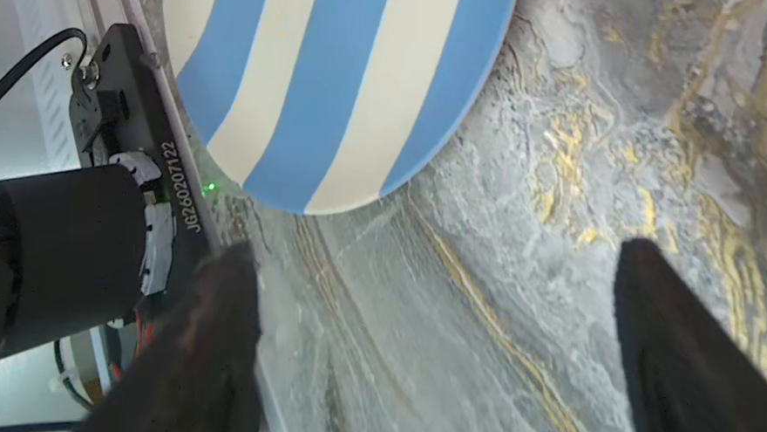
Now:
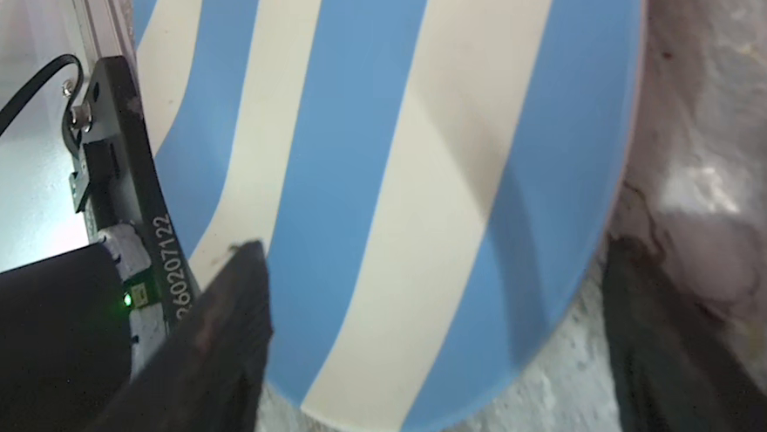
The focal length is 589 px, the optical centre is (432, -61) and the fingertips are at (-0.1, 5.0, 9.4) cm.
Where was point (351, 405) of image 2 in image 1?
[343, 194]
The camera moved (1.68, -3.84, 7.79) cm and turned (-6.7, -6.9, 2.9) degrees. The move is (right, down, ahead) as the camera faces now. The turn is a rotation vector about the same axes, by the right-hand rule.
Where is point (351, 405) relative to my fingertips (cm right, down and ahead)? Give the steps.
Match in image 1: (343, 194)
Lens distortion: small
Without the rotation = (343, 194) rotated by (6.7, 6.9, -2.9) degrees = (427, 116)
Disparity in y = 116 - 405 = -289 px
Pixels from centre = 116 - (-61) = 177 px
Depth = (focal length × move down - pixels from centre × move ahead) / disparity = (589 × (-3.84) - 177 × 7.79) / (-289) = (-2261.76 - 1378.83) / (-289) = -3640.59 / (-289) = 12.6 cm
Right of the camera ≈ -1.8 cm
Down from the camera ≈ 9.4 cm
Offset = (right, down, depth) - fingertips = (-1.8, 9.4, 12.6) - (-0.1, 5.0, 9.4) = (-1.7, 4.4, 3.2) cm
Would closing now pinch that exact spot? no
